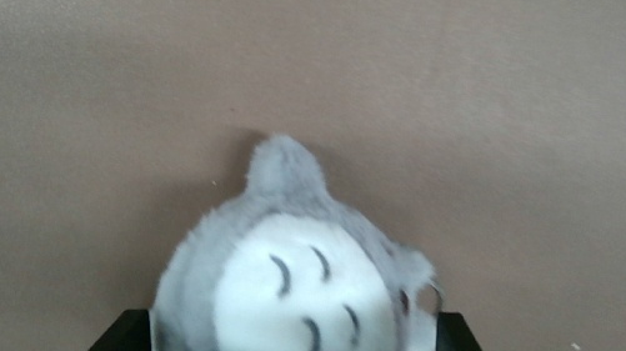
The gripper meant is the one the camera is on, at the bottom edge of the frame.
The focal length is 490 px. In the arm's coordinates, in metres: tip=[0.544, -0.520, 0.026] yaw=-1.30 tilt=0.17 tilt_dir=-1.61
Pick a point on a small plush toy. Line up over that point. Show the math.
Small plush toy: at (290, 325)
Spot straight below the gripper: (293, 339)
Offset right in the image ~ -0.003 m
Offset up in the image ~ 0.019 m
Image right, in the arm's axes = (cos(yaw), sin(yaw)) = (cos(-1.30), sin(-1.30)) = (0.267, -0.964)
Image up, in the arm's axes = (-sin(yaw), cos(yaw)) = (0.964, 0.267)
Move = offset right * image right + offset up * image up = -0.003 * (0.267, -0.964) + 0.019 * (0.964, 0.267) = (0.018, 0.008) m
Goal = tip + move = (0.544, -0.520) + (0.018, 0.008) = (0.562, -0.512) m
Distance to move = sqrt(0.018**2 + 0.008**2) = 0.01970 m
Lined up before the move (within 0.02 m)? 0.01970 < 0.02, so yes
